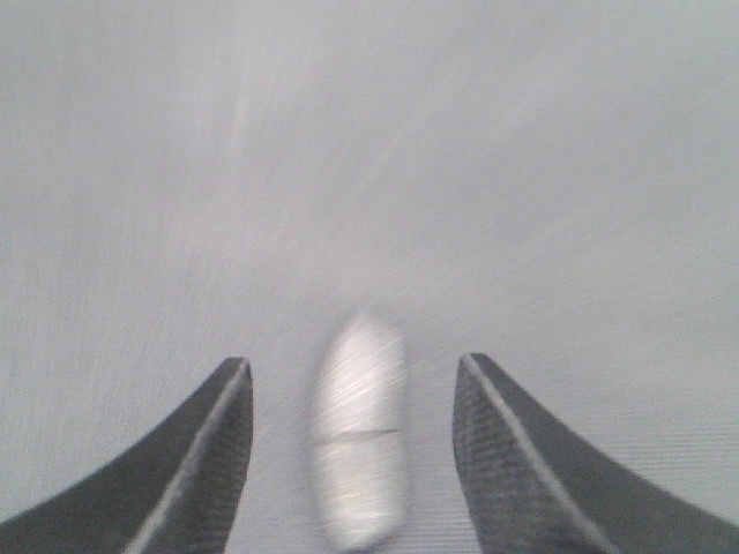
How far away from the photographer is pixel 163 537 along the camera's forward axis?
0.231 ft

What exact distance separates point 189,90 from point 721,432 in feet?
1.222

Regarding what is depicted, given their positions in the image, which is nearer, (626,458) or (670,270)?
(626,458)

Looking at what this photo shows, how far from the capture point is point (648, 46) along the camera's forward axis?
15.04 inches

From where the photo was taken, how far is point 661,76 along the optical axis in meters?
0.373

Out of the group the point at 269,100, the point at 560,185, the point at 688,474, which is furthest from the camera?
the point at 269,100

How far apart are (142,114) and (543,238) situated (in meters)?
0.270

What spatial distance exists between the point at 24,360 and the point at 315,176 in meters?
0.197

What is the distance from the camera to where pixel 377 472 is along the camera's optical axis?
289 millimetres

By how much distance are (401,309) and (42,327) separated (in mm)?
206

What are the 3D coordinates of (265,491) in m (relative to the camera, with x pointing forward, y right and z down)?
(0.289, -0.045, 0.121)

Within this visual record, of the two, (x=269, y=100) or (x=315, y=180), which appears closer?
(x=315, y=180)

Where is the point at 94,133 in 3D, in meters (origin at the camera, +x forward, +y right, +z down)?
(0.379, -0.172, -0.078)

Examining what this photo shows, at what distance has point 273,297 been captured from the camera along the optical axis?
32.9 centimetres

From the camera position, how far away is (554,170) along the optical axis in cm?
35.1

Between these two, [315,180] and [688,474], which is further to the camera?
[315,180]

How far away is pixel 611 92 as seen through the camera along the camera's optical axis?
370mm

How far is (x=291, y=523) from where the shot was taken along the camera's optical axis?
0.927ft

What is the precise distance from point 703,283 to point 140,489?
33.0 cm

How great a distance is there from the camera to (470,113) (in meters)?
0.370

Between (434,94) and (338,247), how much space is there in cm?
12.6

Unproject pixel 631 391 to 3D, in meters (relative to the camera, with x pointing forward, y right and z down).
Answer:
(0.300, 0.144, 0.074)

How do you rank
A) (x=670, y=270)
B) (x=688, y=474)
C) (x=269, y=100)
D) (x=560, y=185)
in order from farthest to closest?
(x=269, y=100), (x=560, y=185), (x=670, y=270), (x=688, y=474)
